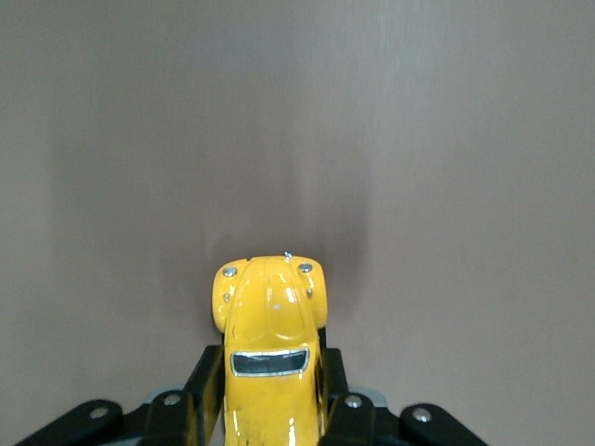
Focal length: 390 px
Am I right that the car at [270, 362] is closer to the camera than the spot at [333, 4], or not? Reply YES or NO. YES
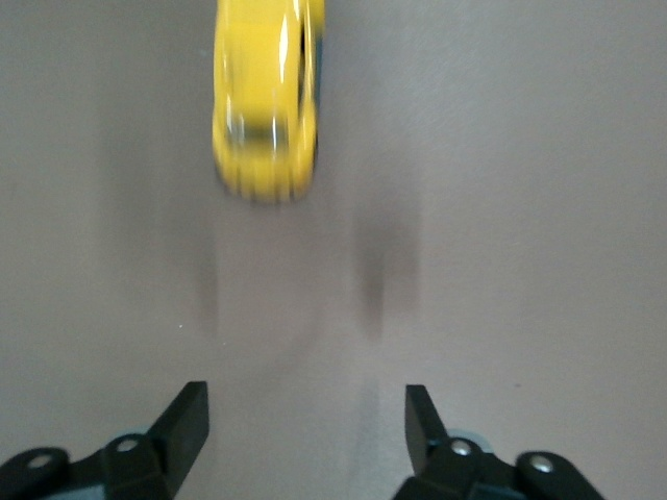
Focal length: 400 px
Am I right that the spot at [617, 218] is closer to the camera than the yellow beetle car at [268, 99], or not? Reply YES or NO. NO
